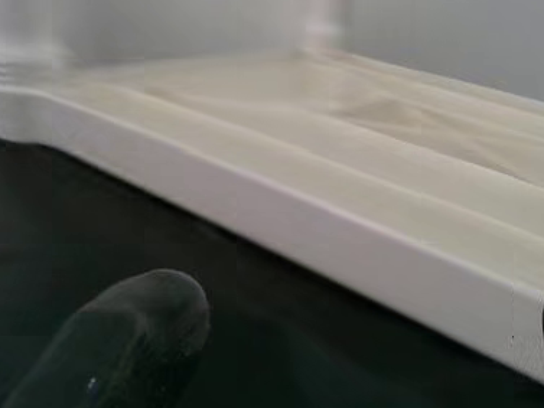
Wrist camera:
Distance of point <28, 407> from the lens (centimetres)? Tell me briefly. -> Maybe 6.4 cm.
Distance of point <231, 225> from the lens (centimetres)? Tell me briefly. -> Maybe 26.5 cm.
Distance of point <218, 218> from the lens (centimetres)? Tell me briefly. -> Maybe 26.9 cm.
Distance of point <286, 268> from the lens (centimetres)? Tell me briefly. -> Maybe 25.3 cm.
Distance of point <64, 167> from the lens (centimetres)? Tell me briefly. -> Maybe 34.6 cm.
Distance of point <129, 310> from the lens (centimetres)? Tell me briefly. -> Maybe 7.9 cm.
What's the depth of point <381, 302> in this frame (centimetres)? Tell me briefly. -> 22.2 cm or so.
